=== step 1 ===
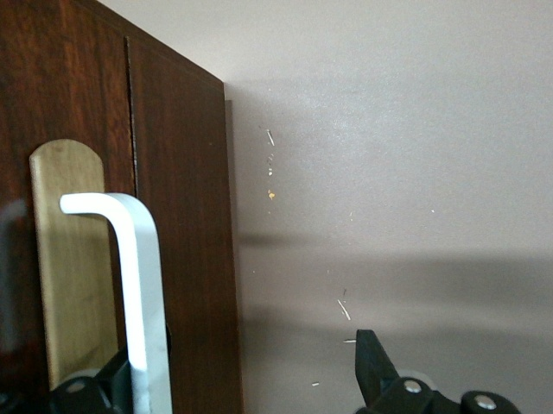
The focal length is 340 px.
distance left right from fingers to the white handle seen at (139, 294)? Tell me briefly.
It's 3.8 cm to the left.
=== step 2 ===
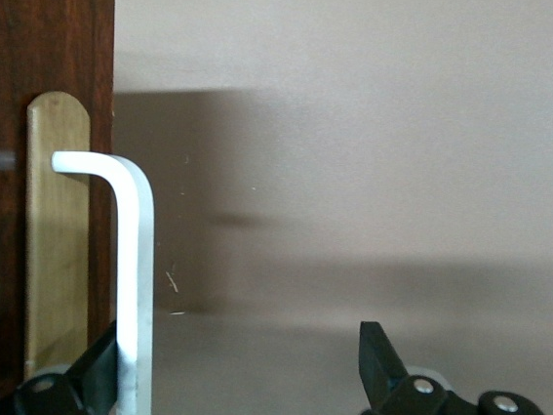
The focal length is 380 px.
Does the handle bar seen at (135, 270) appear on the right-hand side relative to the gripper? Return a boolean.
False
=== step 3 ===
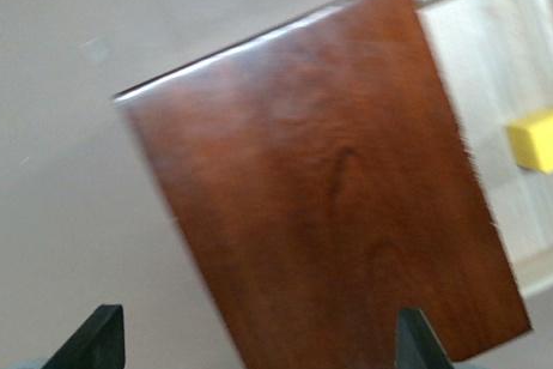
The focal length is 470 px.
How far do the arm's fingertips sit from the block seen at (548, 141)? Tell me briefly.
I'd put it at 39.1 cm.
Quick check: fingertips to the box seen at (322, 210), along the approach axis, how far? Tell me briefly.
23.0 cm forward.
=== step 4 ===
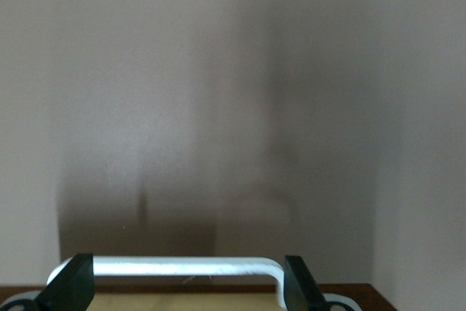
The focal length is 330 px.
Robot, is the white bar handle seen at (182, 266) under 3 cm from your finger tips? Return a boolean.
False
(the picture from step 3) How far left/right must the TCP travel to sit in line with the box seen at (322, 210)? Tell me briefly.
3.7 cm to the right, more or less.
